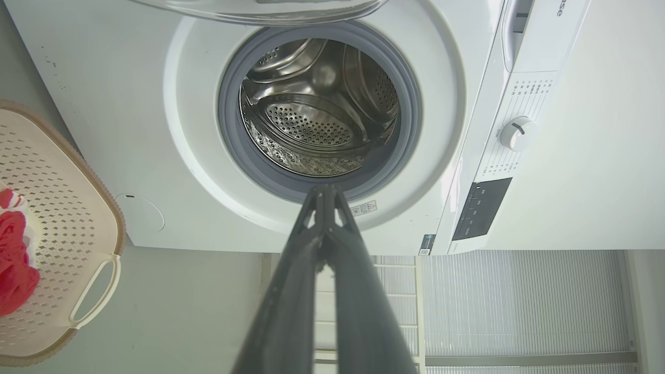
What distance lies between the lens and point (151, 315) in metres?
0.736

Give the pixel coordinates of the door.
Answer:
[244,3]

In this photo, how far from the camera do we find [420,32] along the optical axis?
0.363 m

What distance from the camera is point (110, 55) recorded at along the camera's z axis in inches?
14.87

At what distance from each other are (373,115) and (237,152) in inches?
17.60

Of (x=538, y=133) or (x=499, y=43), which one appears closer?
(x=499, y=43)

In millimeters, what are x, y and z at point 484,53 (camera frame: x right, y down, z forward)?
(214, -188, 365)

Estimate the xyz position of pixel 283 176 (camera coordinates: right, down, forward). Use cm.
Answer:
(-10.3, -2.2, 55.3)

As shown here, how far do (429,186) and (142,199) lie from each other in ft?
1.896

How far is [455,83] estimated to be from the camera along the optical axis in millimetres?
400

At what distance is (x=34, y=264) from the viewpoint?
0.400 meters

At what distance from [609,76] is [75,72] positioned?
2.809ft

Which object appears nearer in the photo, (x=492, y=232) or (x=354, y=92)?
(x=492, y=232)

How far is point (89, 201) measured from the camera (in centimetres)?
41.4

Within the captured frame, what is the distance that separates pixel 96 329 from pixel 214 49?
641 mm

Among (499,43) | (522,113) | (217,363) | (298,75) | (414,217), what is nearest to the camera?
(499,43)

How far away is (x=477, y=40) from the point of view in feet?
1.167

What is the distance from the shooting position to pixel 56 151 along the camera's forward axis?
34.3cm
